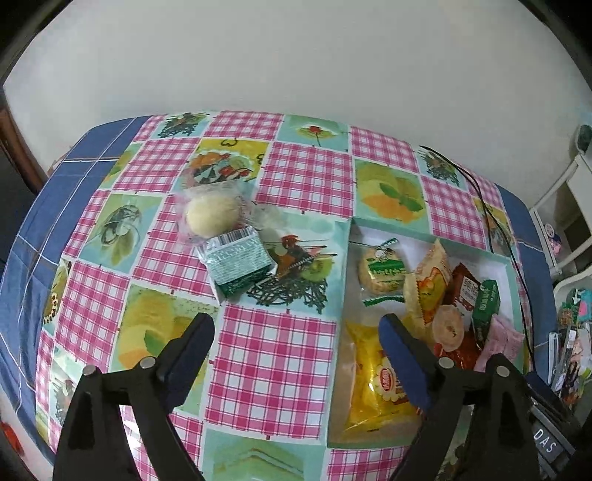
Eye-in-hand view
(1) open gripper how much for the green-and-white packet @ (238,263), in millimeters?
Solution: 59
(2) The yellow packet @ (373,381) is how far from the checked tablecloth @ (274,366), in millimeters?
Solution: 89
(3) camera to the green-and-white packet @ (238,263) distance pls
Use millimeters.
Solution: 204
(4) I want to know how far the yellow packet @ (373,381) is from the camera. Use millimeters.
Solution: 151
